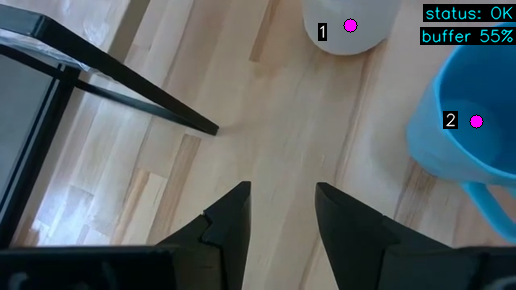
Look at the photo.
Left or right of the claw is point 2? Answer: Right
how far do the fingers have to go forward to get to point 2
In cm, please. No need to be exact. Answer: 12 centimetres
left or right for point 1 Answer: Right
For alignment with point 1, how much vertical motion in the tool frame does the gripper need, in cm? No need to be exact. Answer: 8 centimetres up
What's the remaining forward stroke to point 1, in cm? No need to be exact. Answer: 14 centimetres
